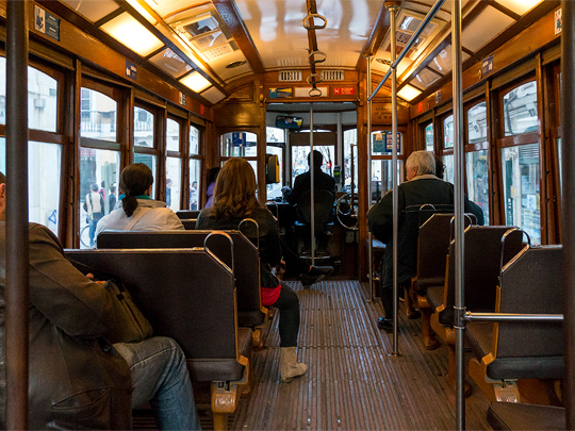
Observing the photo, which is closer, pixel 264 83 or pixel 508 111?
pixel 508 111

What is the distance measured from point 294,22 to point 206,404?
10.7 ft

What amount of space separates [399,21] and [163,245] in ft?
9.13

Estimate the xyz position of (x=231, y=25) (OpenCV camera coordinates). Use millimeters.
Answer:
(-482, -1646, 4006)

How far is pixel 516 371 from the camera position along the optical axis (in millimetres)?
1995

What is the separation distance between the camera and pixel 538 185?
3.18 m

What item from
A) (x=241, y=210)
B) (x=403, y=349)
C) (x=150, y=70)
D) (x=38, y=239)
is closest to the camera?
(x=38, y=239)

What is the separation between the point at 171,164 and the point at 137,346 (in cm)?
352

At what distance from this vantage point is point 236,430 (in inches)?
89.6

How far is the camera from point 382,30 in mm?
4204

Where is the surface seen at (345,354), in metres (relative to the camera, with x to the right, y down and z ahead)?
(0.41, 0.98, 3.23)

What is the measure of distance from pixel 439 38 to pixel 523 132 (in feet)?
4.17

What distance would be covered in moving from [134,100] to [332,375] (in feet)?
9.05

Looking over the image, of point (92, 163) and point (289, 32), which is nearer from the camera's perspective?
point (92, 163)

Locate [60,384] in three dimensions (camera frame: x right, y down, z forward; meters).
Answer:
(-0.61, 0.45, 1.25)

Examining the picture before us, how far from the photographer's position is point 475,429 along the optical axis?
226cm

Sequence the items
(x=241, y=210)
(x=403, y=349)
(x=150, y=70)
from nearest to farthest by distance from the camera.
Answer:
(x=241, y=210) < (x=403, y=349) < (x=150, y=70)

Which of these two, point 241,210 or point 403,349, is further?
point 403,349

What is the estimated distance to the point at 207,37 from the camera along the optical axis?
13.7 feet

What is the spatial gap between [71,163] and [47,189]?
0.75ft

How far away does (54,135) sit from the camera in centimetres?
289

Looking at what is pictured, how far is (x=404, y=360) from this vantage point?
3.13 meters

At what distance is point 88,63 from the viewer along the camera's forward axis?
3112mm
